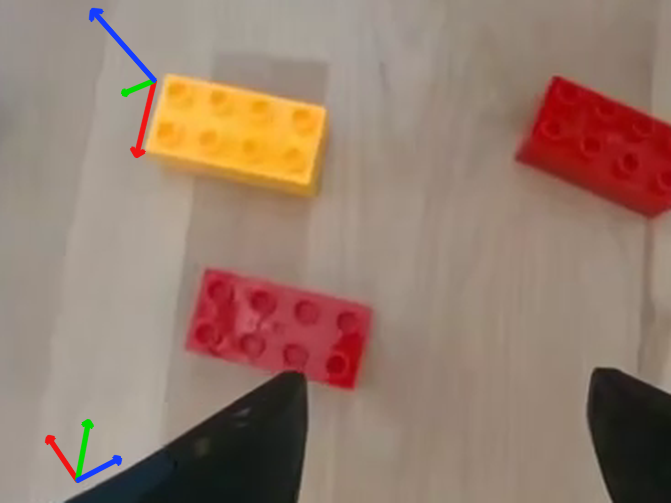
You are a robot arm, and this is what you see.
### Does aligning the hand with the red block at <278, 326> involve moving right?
No

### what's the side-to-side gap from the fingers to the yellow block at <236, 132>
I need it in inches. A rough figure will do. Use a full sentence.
Measured sideways from the fingers, the position of the yellow block at <236, 132> is 3 inches to the left.

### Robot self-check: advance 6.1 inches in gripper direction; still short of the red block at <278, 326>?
No

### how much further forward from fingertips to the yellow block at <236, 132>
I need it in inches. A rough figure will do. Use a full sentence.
The yellow block at <236, 132> lies ahead of the gripper tips, along the gripper axis, by 5 inches.

